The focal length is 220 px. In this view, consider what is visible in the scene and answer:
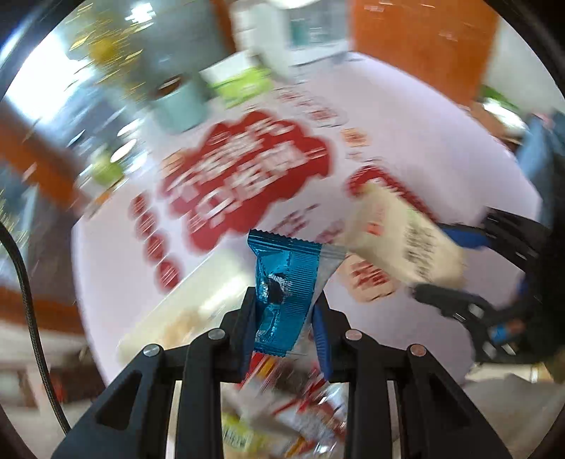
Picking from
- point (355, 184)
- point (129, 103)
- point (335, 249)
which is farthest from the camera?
point (129, 103)

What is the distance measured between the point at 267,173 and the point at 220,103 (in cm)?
31.3

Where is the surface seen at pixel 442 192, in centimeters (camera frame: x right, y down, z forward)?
(29.8, -8.7, 31.3)

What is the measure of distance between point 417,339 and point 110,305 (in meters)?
0.57

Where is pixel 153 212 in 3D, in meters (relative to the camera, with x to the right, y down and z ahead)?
(-0.269, -0.057, 0.398)

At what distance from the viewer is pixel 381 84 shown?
438 millimetres

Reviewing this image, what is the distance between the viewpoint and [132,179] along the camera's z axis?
0.45 m

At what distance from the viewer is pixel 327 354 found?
7.1cm

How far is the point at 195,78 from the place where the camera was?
45.3 cm

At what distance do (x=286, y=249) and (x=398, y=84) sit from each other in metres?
0.64

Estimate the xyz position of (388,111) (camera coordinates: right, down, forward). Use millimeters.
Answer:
(252, -300, 398)

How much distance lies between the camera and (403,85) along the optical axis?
43.1 centimetres

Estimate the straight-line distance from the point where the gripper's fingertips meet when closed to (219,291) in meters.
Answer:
0.21

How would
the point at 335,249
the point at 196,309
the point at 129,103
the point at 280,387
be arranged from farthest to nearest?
the point at 129,103 → the point at 196,309 → the point at 280,387 → the point at 335,249

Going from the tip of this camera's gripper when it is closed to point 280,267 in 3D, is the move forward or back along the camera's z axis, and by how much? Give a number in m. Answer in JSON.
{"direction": "back", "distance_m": 0.019}

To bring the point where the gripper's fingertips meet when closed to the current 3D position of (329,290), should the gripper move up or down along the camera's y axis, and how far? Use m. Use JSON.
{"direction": "down", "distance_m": 0.037}

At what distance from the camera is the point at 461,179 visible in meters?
0.31

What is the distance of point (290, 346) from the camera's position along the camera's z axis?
0.338 ft

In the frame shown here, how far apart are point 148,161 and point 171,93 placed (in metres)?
0.19

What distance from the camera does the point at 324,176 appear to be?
1.179 ft

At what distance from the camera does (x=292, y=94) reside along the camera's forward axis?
45.8cm

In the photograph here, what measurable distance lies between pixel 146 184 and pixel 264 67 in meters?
0.46

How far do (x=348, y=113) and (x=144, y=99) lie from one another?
1.709 ft

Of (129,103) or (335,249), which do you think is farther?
(129,103)

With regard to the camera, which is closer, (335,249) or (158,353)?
(158,353)

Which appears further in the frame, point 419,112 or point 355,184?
point 419,112

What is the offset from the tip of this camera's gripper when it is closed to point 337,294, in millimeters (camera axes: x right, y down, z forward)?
(80, 42, 161)
